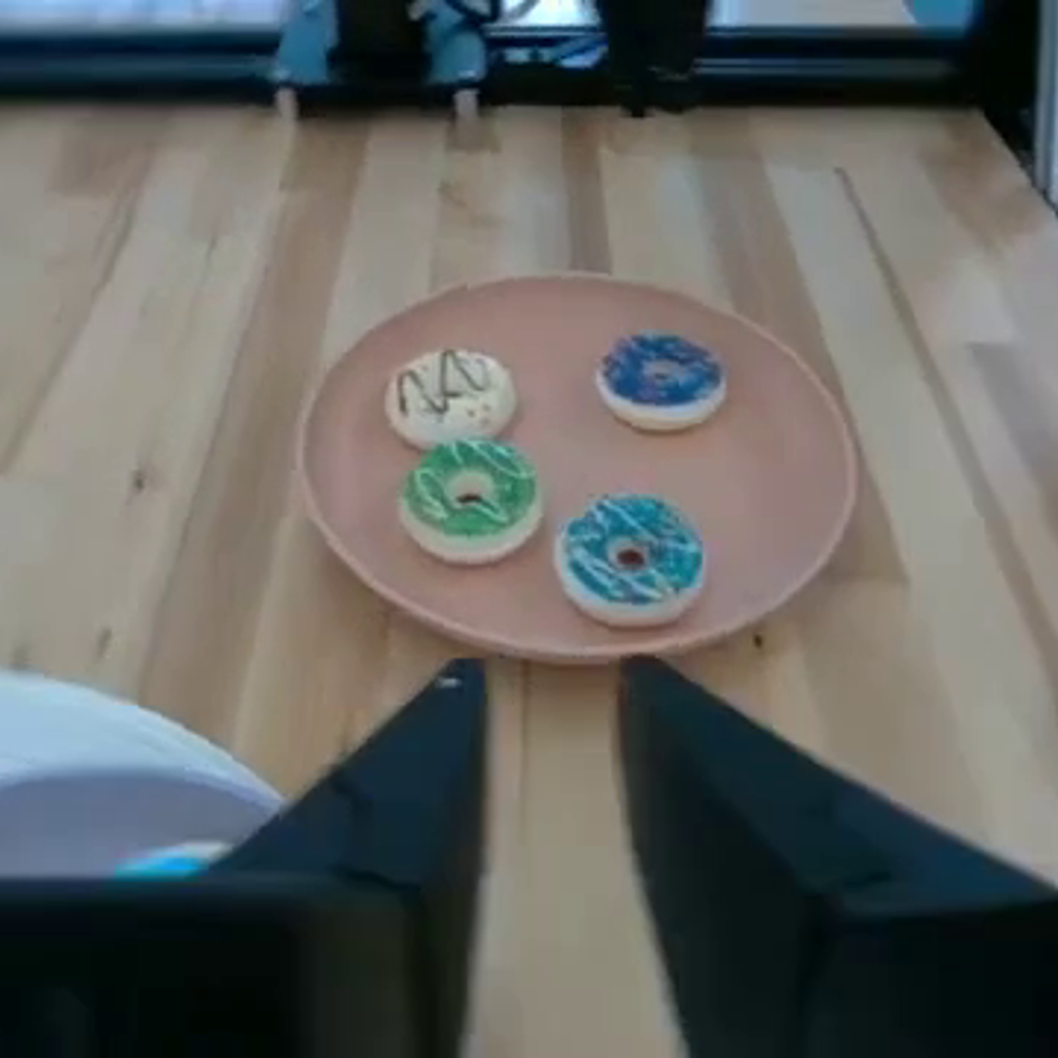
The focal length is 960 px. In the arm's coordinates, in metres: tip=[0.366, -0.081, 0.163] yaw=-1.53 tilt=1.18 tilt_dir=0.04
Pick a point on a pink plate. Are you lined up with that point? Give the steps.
Pink plate: pixel (756, 474)
Going straight down, the gripper lands: below the picture
Offset right in the picture ≈ 0.091 m
Offset up in the picture ≈ 0.205 m
Picture right, in the arm's axes = (cos(yaw), sin(yaw)) = (cos(-1.53), sin(-1.53)) = (0.041, -0.999)
Picture up, in the arm's axes = (-sin(yaw), cos(yaw)) = (0.999, 0.041)
Move = offset right × picture right + offset up × picture up = 0.091 × (0.041, -0.999) + 0.205 × (0.999, 0.041) = (0.209, -0.083) m
New position = tip + move = (0.366, -0.081) + (0.209, -0.083) = (0.575, -0.164) m
Length of the move = √(0.209² + (-0.083)²) = 0.225 m
Lined up (within 0.02 m)? 0.225 ≥ 0.02, so no
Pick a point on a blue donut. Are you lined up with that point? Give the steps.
Blue donut: pixel (659, 371)
Going straight down, the gripper lands: below the picture
Offset right in the picture ≈ 0.060 m
Offset up in the picture ≈ 0.250 m
Picture right, in the arm's axes = (cos(yaw), sin(yaw)) = (cos(-1.53), sin(-1.53)) = (0.041, -0.999)
Picture up, in the arm's axes = (-sin(yaw), cos(yaw)) = (0.999, 0.041)
Move = offset right × picture right + offset up × picture up = 0.060 × (0.041, -0.999) + 0.250 × (0.999, 0.041) = (0.252, -0.050) m
New position = tip + move = (0.366, -0.081) + (0.252, -0.050) = (0.618, -0.131) m
Length of the move = √(0.252² + (-0.050)²) = 0.257 m
Lined up (within 0.02 m)? 0.257 ≥ 0.02, so no
